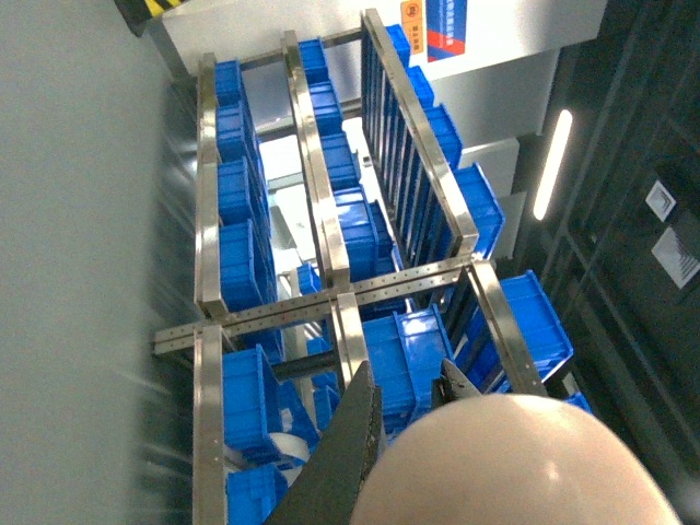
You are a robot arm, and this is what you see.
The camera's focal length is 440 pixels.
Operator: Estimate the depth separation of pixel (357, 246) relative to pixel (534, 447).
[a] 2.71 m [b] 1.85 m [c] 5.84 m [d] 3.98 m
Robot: b
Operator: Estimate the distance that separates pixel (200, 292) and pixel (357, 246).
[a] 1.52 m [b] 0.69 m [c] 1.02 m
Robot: b
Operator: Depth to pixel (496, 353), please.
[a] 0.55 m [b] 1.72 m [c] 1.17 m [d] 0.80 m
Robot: b
